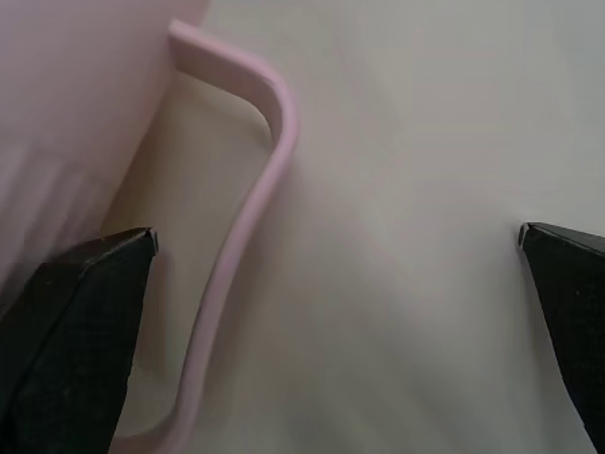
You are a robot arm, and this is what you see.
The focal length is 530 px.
(1) Determine the additional camera distance of point (311, 403) over point (104, 11). In cm, please. A rough figure will do.
Solution: 3 cm.
(2) Is point (381, 136) more in the foreground than point (58, 208)? (yes/no)
Solution: No.
(3) From the camera's point of view, is point (530, 229) more than 6 cm away? (yes/no)
Solution: Yes.
(4) Find the distance between point (505, 315) and the camera. In cm, please. A rough figure will do.
Solution: 10 cm.
(5) Less than 20 cm between the lens and point (99, 123)? (yes/no)
Solution: Yes.
